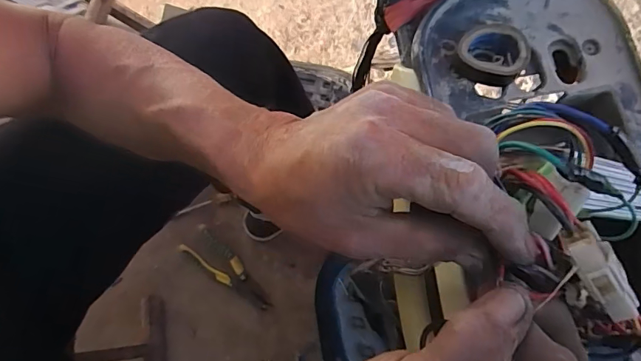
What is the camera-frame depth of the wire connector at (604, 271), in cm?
18.6
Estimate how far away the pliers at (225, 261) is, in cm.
82.1
